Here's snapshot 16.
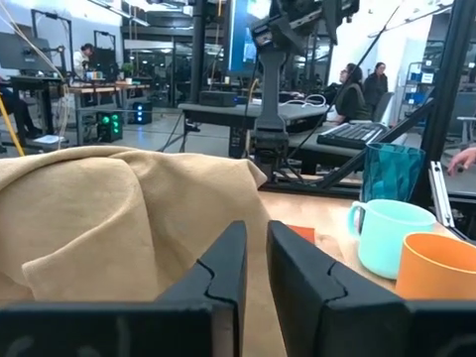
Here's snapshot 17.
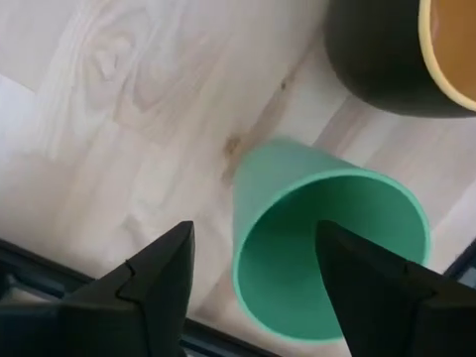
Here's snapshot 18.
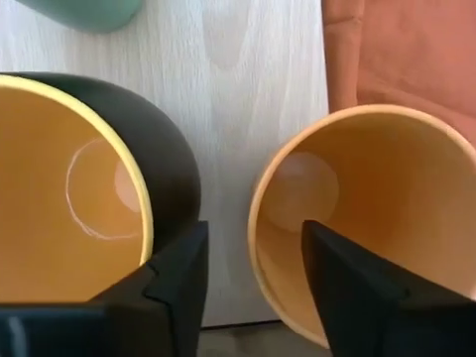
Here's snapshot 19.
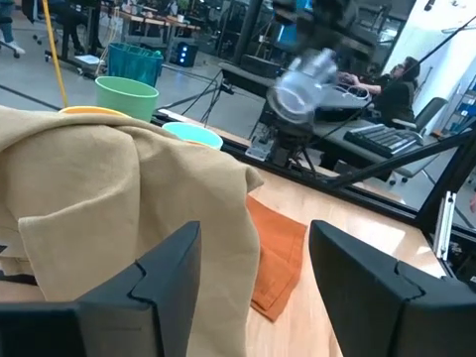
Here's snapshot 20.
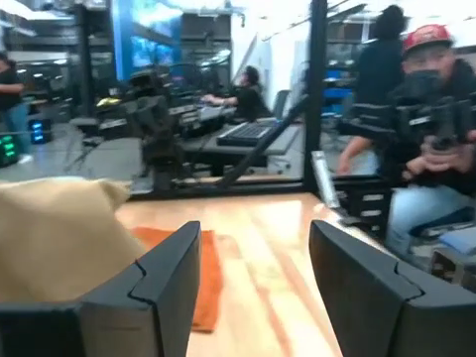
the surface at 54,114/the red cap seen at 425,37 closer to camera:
The red cap seen at 425,37
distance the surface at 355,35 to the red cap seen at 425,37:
438.6 cm
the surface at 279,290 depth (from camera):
41.9 cm
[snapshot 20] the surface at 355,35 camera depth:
509.2 cm
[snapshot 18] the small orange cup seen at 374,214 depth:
15.8 cm
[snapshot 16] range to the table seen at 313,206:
69.4 cm
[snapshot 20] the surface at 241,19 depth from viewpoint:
477.7 cm
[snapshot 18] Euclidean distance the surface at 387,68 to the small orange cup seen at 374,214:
13.5 cm
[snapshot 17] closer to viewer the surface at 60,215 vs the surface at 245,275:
The surface at 245,275
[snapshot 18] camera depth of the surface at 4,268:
12.8 cm
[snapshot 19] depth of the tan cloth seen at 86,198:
22.5 cm
